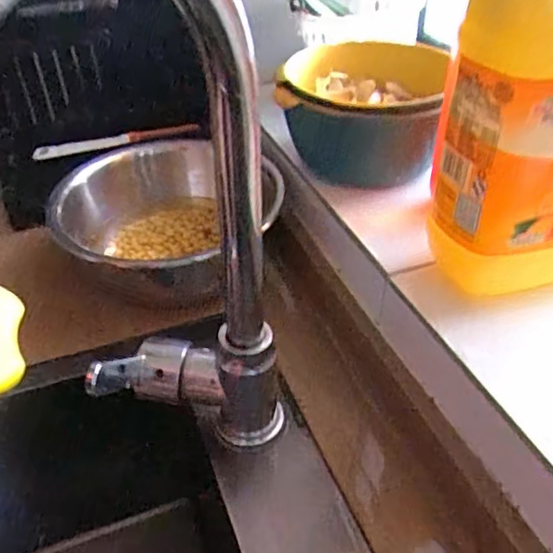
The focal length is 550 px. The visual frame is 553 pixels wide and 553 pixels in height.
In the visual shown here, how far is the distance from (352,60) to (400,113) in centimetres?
12.5

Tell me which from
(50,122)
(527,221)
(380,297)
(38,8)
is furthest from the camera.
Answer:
(50,122)

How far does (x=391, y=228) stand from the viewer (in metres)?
0.431

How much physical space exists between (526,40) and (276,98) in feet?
0.767

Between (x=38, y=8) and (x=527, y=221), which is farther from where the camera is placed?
(x=38, y=8)

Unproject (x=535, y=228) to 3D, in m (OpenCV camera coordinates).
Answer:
(0.150, -0.028, 0.321)

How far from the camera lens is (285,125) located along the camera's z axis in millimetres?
475

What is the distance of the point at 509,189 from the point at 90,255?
0.299 metres

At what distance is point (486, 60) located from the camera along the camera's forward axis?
0.927 ft

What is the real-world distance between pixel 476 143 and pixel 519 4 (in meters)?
0.073

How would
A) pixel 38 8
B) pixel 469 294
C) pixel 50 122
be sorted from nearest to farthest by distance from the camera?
pixel 469 294 < pixel 38 8 < pixel 50 122

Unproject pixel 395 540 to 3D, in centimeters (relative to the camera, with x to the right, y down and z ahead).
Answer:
(7.4, 16.3, 34.2)

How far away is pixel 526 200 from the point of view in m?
0.307

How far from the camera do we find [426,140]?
17.54 inches

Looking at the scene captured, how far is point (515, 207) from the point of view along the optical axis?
12.21 inches

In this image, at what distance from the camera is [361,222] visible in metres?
0.436

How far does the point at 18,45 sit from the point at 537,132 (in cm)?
53.0

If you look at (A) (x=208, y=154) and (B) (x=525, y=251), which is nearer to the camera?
(B) (x=525, y=251)

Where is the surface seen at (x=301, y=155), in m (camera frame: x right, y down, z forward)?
(0.022, -0.109, 0.499)

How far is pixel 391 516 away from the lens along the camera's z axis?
35.3cm

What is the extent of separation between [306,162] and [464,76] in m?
0.216

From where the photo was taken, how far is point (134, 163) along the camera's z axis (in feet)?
1.804

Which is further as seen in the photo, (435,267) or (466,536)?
(435,267)
